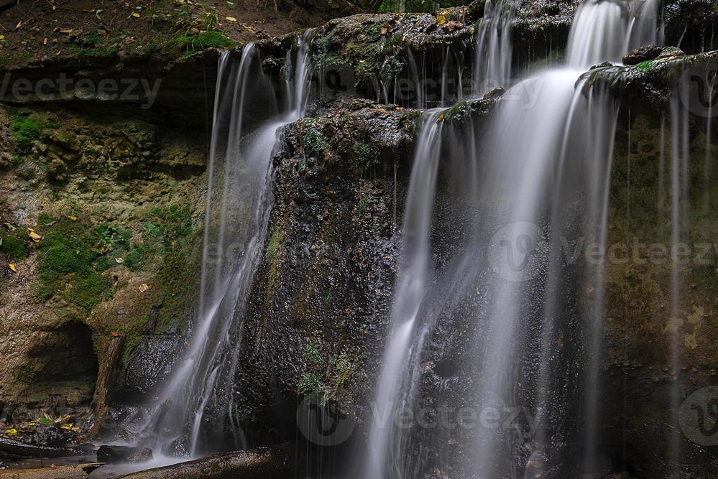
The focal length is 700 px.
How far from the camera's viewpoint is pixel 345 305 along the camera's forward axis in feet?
17.7

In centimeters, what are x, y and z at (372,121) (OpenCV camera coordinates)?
(11, -94, 565)

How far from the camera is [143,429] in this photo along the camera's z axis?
265 inches

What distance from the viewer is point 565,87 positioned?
16.3 feet

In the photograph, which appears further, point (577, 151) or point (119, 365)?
point (119, 365)

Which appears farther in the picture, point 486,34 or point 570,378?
point 486,34

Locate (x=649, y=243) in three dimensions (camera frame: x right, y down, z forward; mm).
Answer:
(1875, 24, 4489)

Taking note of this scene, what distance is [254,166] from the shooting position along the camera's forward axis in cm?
785

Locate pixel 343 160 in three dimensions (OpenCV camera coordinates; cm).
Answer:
(-12, -64, 575)

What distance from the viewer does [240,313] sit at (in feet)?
20.8

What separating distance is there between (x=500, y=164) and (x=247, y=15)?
5630mm

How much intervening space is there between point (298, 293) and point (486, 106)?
207 centimetres

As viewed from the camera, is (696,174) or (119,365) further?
(119,365)

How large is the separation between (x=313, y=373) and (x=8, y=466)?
2544mm

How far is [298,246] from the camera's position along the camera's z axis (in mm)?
5853

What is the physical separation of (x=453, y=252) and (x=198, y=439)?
2795 millimetres

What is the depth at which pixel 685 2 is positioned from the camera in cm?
572

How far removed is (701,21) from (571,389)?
3.29 metres

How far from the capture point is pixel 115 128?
827 cm

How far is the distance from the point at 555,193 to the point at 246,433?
313 cm

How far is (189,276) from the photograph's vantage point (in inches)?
316
